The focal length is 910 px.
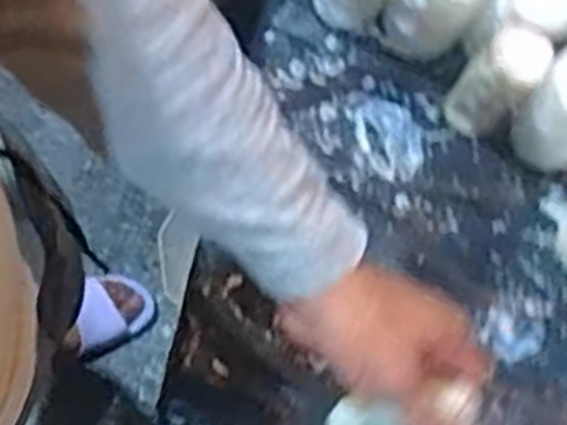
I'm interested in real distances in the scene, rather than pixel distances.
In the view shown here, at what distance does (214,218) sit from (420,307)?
0.12 m

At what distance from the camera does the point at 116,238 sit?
1.37m

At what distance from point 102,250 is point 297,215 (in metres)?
0.95

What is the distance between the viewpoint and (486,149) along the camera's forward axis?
2.412 ft

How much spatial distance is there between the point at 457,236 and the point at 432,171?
2.14 inches

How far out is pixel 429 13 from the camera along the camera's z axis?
0.68 m

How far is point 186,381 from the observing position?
25.95 inches

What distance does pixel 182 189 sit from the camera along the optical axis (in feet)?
1.47

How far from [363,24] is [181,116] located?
0.38 metres

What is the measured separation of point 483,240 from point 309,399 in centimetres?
18.7

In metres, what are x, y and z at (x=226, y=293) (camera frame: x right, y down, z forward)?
(-0.043, 0.061, 0.679)

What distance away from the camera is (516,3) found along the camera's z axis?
68.3 cm

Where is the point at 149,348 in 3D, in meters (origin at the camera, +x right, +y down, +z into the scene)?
(-0.201, 0.204, 1.340)

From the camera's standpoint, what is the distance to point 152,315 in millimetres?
1358

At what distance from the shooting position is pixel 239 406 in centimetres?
65.7

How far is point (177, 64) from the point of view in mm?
415

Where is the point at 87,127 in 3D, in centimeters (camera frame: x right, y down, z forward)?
(-9.5, -4.1, 44.2)
